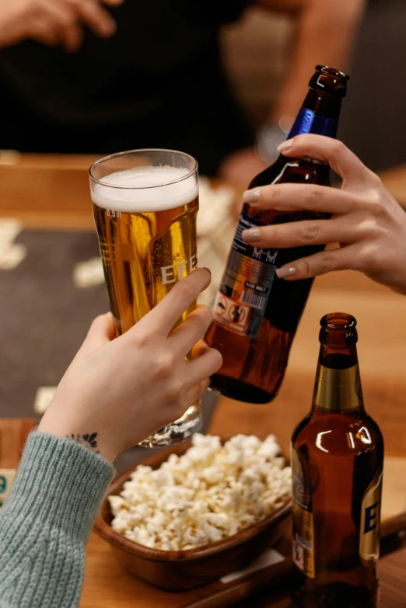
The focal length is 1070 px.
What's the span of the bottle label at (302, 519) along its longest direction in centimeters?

9 centimetres

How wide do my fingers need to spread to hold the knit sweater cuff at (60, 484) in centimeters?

7 centimetres

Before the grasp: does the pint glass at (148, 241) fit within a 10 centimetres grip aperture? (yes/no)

Yes

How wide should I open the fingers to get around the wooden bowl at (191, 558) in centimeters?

13 centimetres

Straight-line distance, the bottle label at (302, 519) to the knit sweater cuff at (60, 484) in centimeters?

19 centimetres

